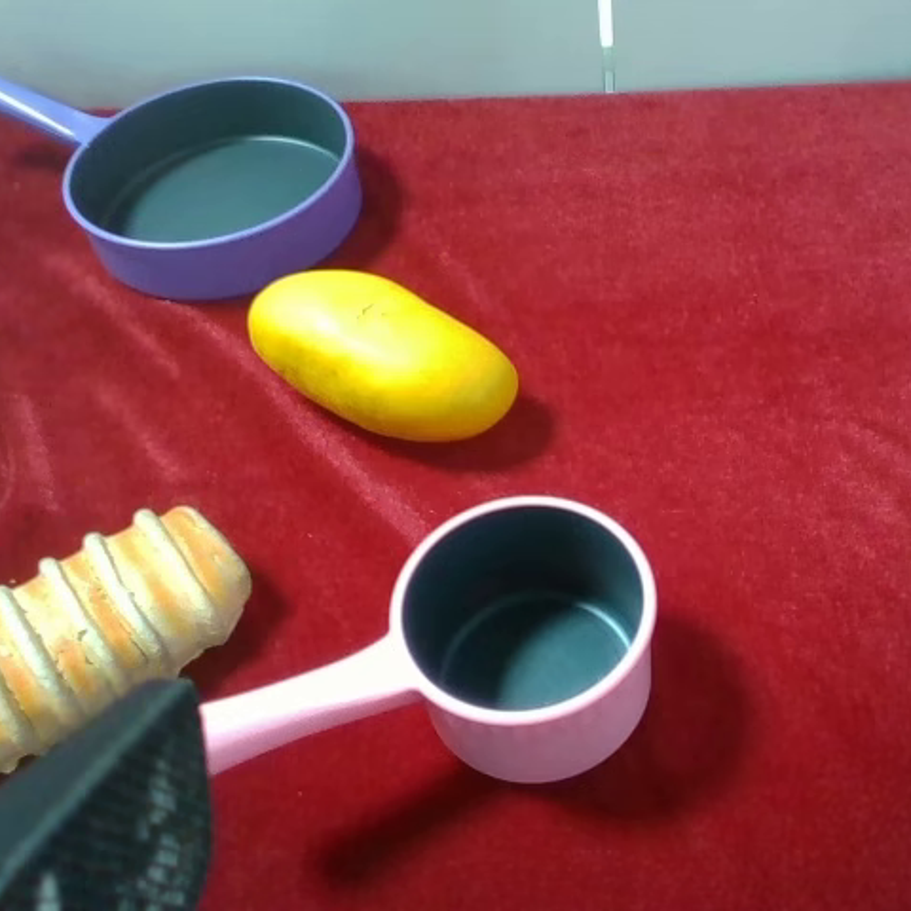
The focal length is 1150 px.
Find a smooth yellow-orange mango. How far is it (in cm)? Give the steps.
Location: (384, 357)
Endpoints: (265, 288), (493, 425)
Size in the image = √((493 − 265)² + (425 − 288)²) = 266 px
Physical size ≈ 11.4 cm
Distance from the camera = focal length × physical size ÷ size in the image = 1150 × 11.4 ÷ 266 = 49.3 cm
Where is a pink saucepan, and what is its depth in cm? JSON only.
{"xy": [524, 636], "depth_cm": 43.1}
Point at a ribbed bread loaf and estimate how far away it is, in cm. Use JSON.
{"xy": [88, 636], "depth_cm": 40.4}
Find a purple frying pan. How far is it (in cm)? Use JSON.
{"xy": [211, 185], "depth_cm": 62.0}
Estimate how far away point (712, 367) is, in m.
0.519
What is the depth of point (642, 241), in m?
0.577
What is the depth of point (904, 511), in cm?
46.1
